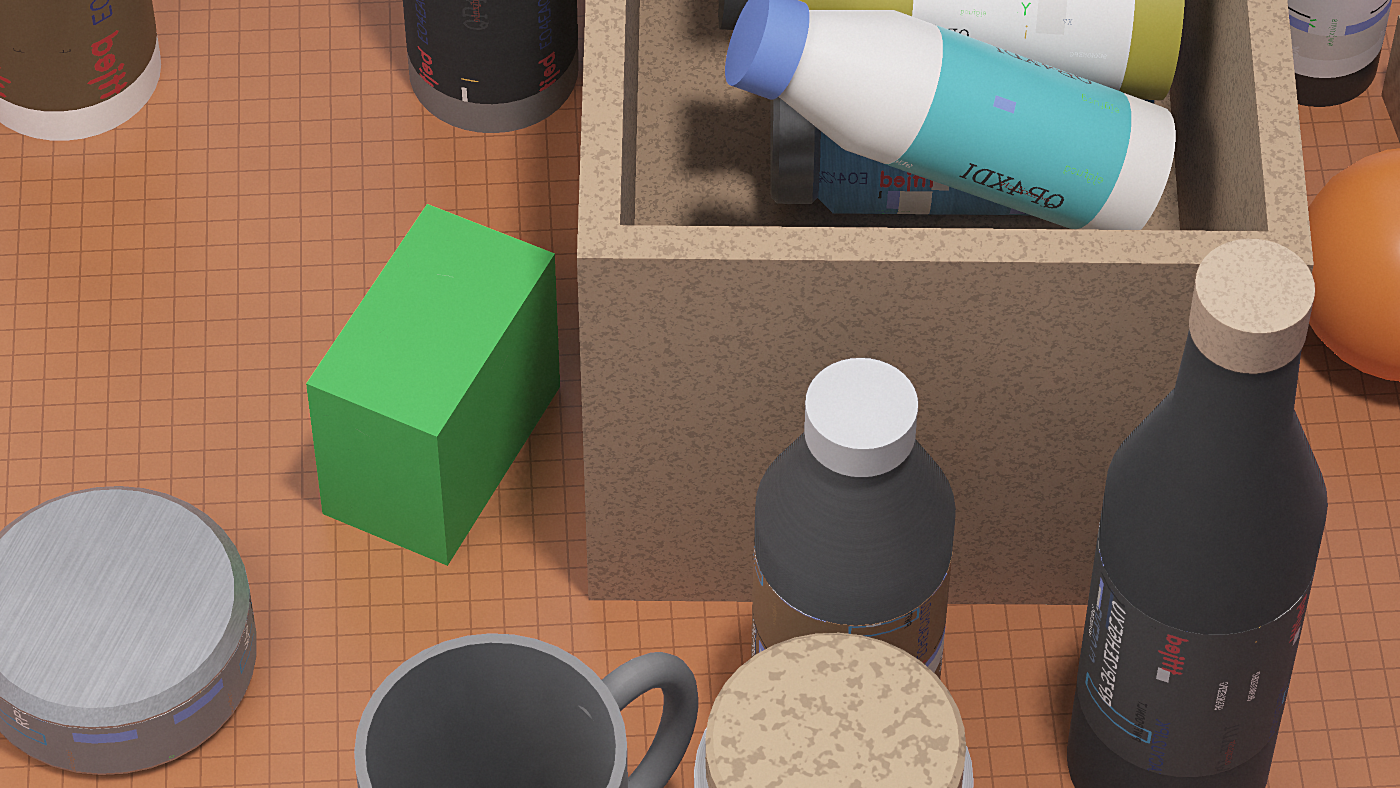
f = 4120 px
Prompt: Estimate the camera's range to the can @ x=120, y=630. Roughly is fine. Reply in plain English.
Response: The depth is 4 ft.

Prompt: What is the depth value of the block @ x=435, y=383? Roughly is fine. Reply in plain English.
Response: I'd say 4 ft.

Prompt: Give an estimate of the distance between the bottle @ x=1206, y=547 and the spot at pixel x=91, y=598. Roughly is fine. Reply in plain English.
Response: Around 1 ft.

